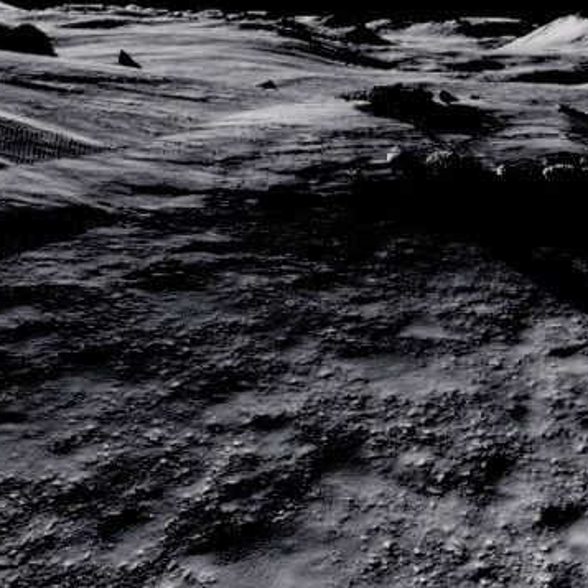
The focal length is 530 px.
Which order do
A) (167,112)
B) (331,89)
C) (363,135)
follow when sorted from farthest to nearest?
(331,89), (167,112), (363,135)

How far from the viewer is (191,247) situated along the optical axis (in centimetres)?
1251

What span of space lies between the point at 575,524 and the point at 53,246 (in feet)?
35.7

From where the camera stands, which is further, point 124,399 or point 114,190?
point 114,190

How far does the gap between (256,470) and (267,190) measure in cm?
1053

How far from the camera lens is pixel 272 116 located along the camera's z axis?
2295 cm

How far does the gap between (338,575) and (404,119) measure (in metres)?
20.2

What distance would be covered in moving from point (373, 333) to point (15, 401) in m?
5.69

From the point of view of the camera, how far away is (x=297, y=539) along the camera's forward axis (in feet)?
19.8

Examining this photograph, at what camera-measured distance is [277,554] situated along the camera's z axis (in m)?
5.87

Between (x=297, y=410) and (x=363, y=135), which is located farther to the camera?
(x=363, y=135)

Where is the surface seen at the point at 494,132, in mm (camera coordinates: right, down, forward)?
(8126, -6492, 20220)

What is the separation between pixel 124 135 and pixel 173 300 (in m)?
11.6

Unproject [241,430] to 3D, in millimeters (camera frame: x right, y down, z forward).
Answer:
(-684, 1927, 7610)

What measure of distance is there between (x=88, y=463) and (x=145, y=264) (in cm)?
535

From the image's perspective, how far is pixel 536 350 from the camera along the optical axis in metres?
9.58

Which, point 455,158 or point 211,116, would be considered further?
point 211,116

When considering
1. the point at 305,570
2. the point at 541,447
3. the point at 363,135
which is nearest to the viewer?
the point at 305,570

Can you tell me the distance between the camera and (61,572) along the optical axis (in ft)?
18.7

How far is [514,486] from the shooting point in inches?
263

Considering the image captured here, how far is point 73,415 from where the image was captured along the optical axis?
759 cm

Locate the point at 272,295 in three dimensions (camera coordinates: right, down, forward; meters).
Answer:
(-0.35, 0.03, 10.87)

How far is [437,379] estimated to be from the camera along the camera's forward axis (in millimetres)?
8712
